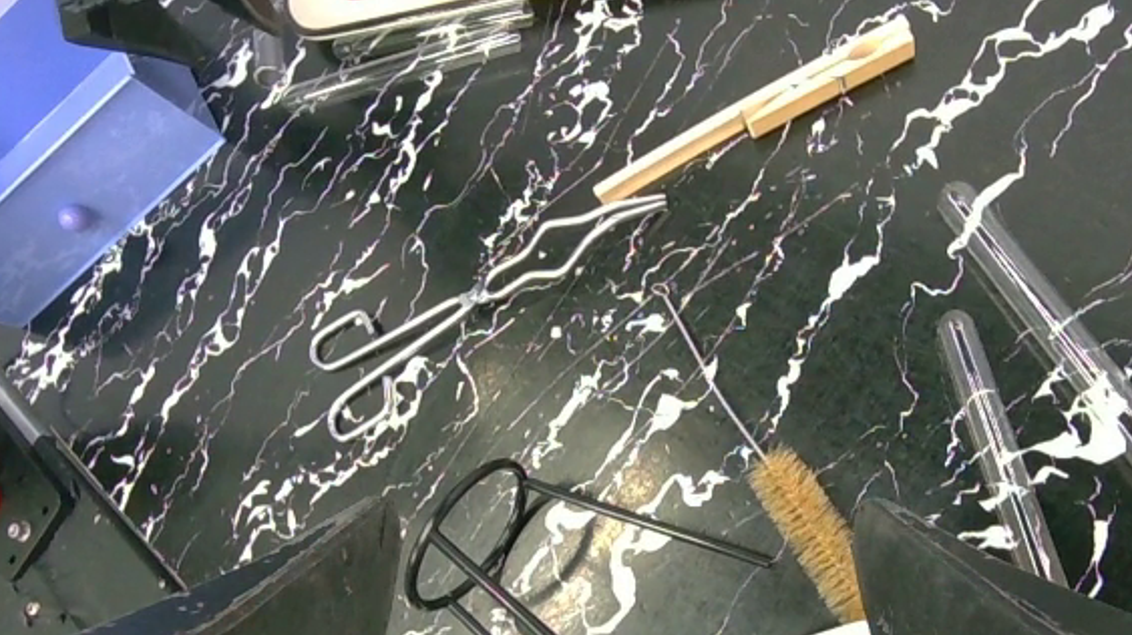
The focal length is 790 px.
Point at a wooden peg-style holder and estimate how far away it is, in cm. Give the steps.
Position in the image: (767, 107)
Edges: (595, 196), (912, 34)
Size in the image = √((912 - 595)² + (196 - 34)²) = 356 px
Physical size ≈ 17.7 cm
Distance = focal length · physical size / size in the image = 790 · 17.7 / 356 = 39.3 cm
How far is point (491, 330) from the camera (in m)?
0.44
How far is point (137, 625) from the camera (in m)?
0.09
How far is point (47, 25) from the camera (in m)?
0.59
